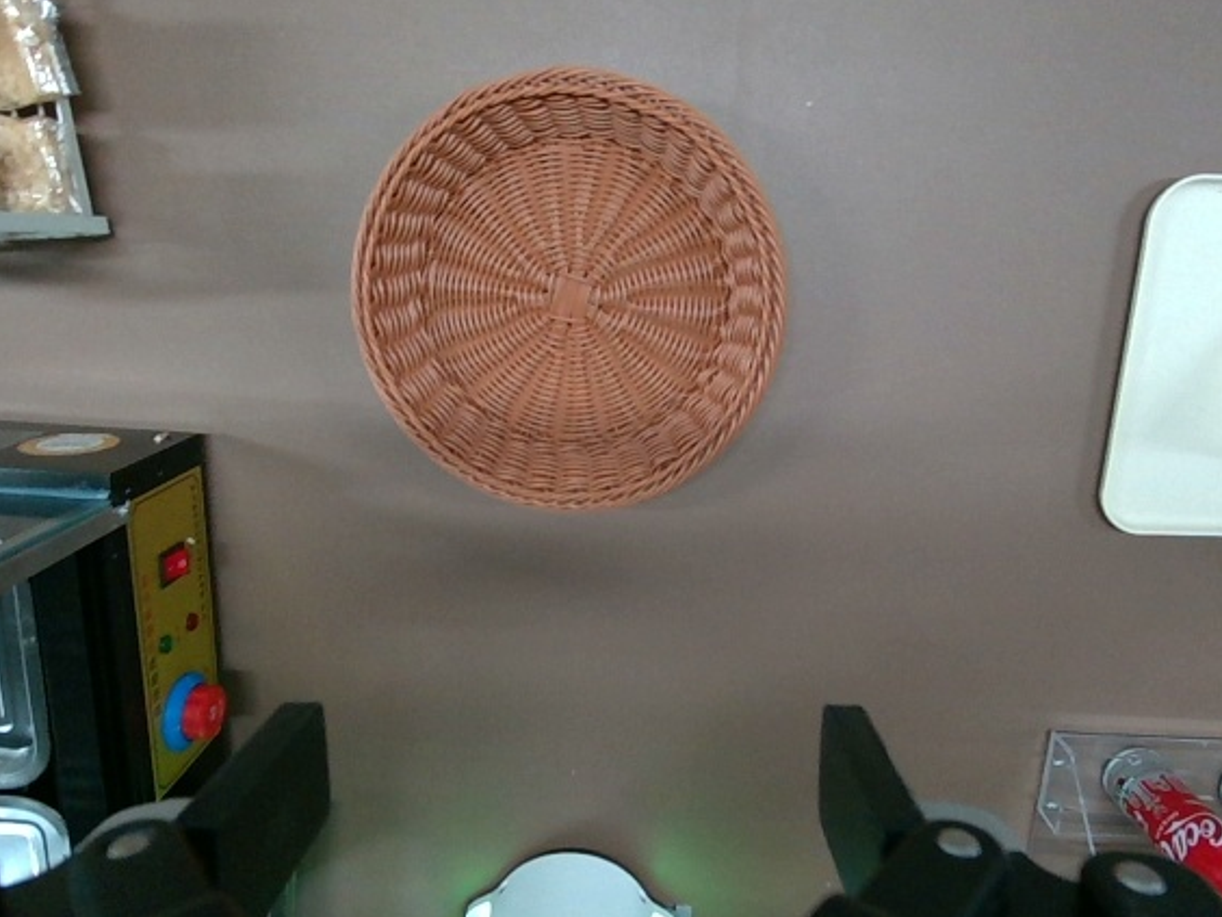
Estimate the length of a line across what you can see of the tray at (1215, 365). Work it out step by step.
Actual span: about 26.9 cm
Edge pixels: (1215, 176), (1215, 534)
Apparent span = 534 - 176 = 358 px
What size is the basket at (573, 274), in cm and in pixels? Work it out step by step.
Actual span: about 29.0 cm
Edge pixels: (568, 70), (568, 508)
Apparent span = 508 - 70 = 438 px
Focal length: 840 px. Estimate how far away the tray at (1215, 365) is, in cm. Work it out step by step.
Distance = focal length * actual span / apparent span = 840 * 26.9 / 358 = 63.1 cm
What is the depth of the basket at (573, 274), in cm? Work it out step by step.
Distance = focal length * actual span / apparent span = 840 * 29.0 / 438 = 55.6 cm
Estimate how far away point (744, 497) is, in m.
0.655
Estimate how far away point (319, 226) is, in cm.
60.9
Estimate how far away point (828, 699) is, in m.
0.697
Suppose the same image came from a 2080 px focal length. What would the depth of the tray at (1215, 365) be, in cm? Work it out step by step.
Distance = focal length * actual span / apparent span = 2080 * 26.9 / 358 = 156.3 cm
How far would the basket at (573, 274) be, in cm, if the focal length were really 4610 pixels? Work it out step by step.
Distance = focal length * actual span / apparent span = 4610 * 29.0 / 438 = 305.2 cm
